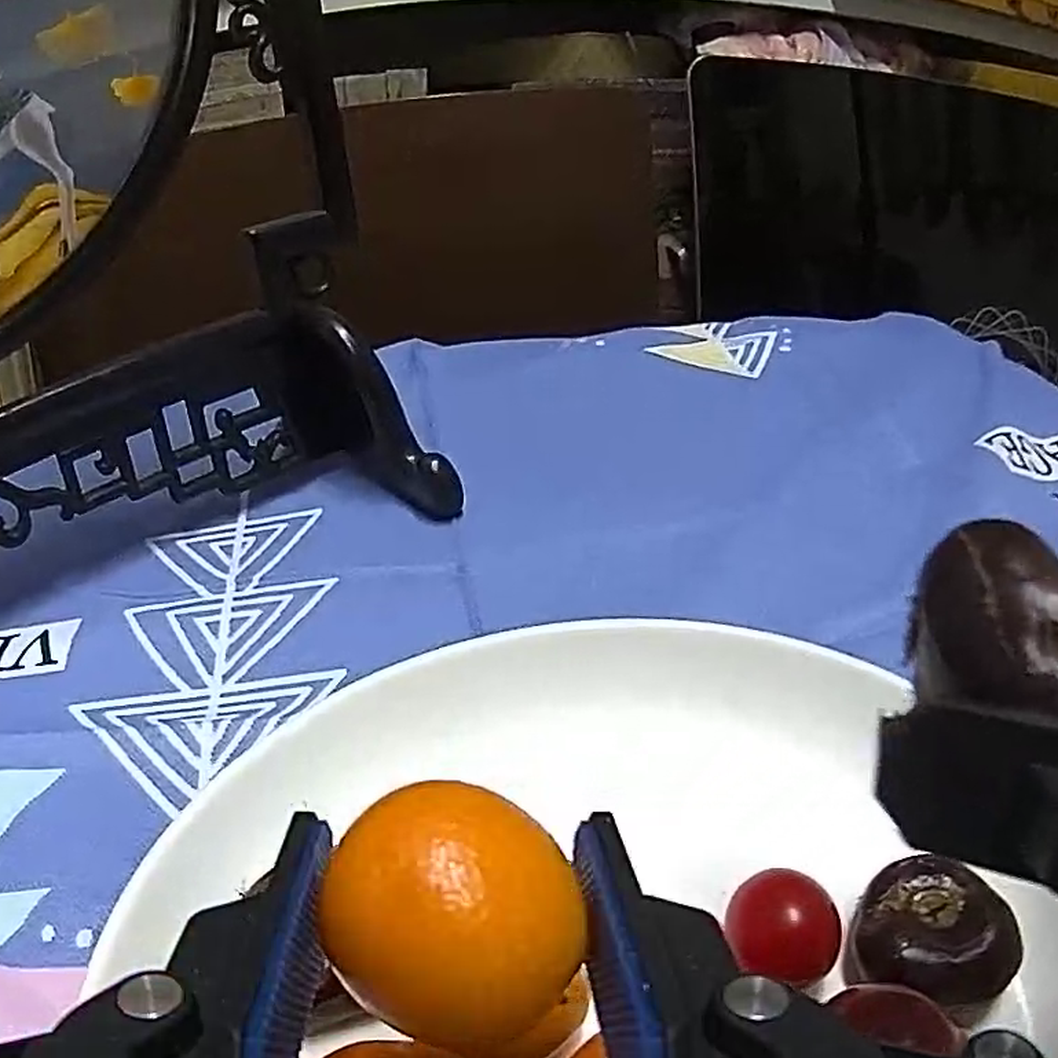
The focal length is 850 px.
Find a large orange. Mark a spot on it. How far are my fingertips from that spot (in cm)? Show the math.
Where the fingertips would meet: at (447, 849), depth ~ 13.1 cm
Large orange: at (449, 914), depth ~ 9.5 cm
Forward = object depth - fingertip depth = 9.5 - 13.1 = -3.6 cm
Right of the fingertips ~ 0.0 cm
Down from the fingertips ~ -0.2 cm
Total distance = sqrt(forward**2 + right**2 + down**2) = sqrt((-3.6)**2 + 0.0**2 + (-0.2)**2) = 3.6 cm
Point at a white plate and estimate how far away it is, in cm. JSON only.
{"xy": [724, 746], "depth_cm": 24.1}
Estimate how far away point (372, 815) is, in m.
0.11
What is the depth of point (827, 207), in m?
0.90
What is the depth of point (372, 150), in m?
0.92
